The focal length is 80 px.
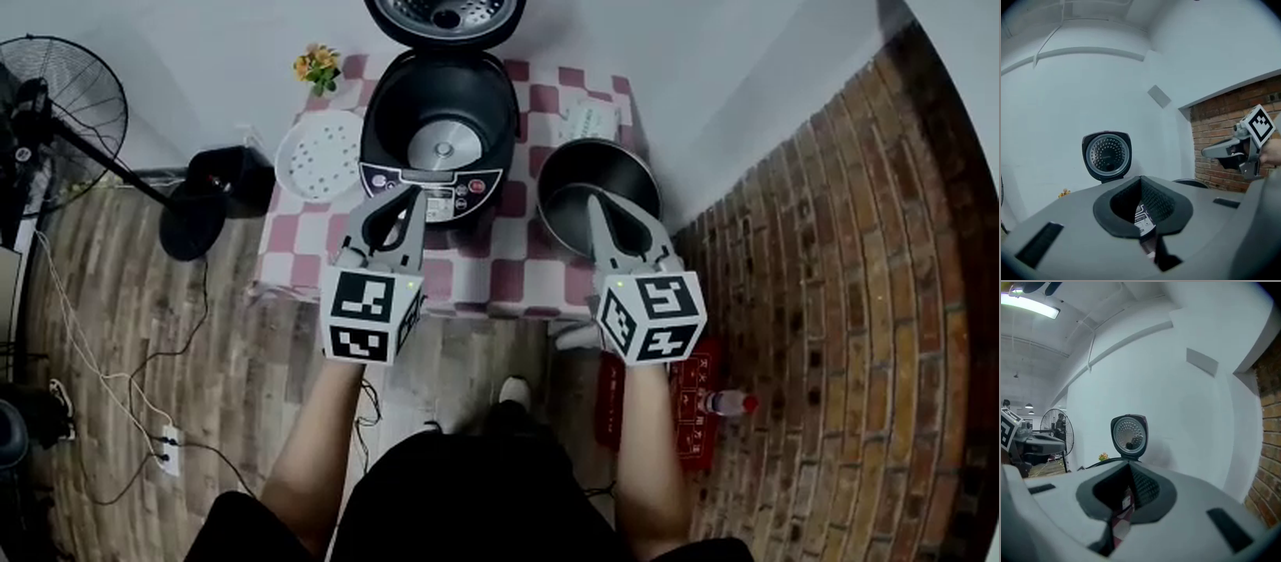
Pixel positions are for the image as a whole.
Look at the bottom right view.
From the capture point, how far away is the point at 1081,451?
1.076 metres

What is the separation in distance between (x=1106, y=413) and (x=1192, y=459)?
2.876ft

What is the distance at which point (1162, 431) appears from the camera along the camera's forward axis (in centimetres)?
60.5

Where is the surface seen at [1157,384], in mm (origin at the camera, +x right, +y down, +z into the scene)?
(136, -299, 620)

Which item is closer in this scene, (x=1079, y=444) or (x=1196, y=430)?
(x=1196, y=430)

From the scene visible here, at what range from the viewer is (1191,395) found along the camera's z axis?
523 millimetres

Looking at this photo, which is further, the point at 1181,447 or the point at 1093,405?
the point at 1093,405

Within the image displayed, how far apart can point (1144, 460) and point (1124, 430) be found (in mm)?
330

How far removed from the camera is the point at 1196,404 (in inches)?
20.04

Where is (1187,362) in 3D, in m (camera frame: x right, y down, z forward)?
(0.364, -0.448, 0.520)

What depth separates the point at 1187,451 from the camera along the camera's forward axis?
0.526m

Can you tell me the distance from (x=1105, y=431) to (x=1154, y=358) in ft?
2.836

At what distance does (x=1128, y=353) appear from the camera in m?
0.738

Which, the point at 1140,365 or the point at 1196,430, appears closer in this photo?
the point at 1196,430

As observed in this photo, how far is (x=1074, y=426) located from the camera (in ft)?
3.890

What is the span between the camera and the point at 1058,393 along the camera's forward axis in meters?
1.680

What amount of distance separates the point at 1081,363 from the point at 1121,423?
1573 mm
